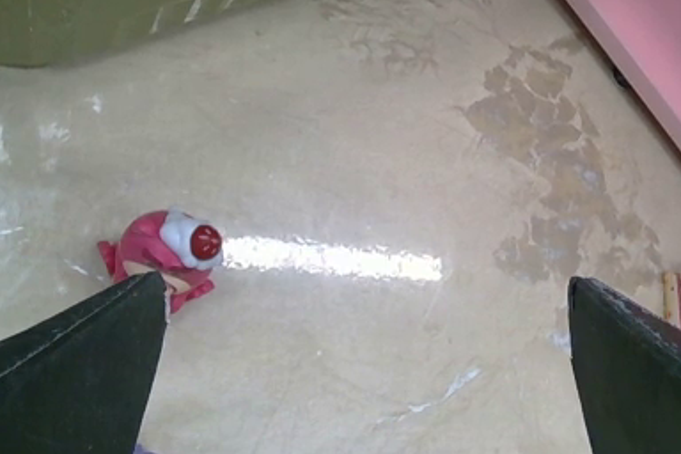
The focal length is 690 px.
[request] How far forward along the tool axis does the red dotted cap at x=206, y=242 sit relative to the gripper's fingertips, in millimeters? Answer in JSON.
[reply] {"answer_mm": 74}
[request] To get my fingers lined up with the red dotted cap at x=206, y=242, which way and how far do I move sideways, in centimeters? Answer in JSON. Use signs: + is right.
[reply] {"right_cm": -6.4}
